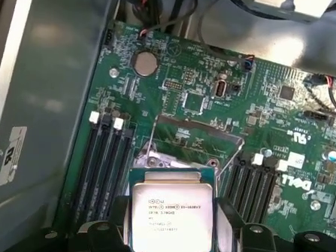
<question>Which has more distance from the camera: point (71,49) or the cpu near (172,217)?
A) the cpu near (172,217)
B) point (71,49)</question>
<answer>B) point (71,49)</answer>
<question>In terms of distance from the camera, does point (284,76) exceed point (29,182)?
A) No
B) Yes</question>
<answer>B) Yes</answer>
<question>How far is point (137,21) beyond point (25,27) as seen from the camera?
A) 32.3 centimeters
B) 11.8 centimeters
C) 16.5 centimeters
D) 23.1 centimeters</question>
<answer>C) 16.5 centimeters</answer>
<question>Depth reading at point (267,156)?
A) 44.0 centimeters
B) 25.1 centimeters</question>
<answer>B) 25.1 centimeters</answer>
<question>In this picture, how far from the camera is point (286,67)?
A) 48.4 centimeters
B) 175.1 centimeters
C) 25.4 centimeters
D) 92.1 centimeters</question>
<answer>C) 25.4 centimeters</answer>
